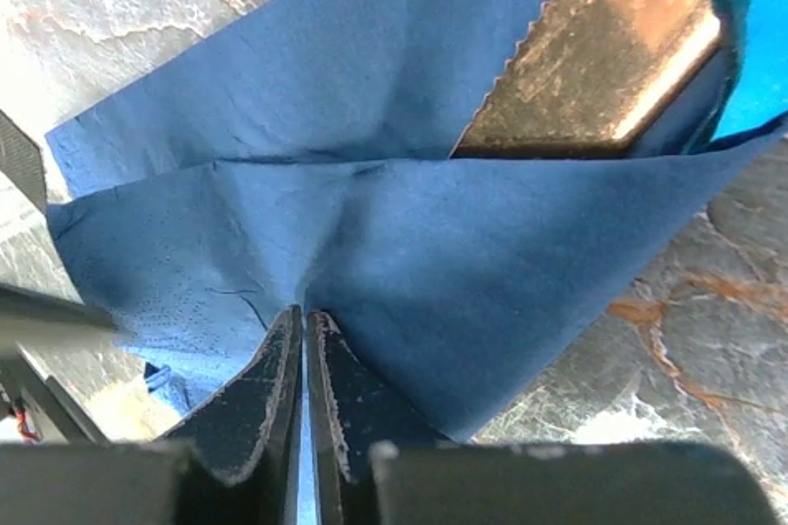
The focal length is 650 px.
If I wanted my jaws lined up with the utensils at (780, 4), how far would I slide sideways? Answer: right by 48 millimetres
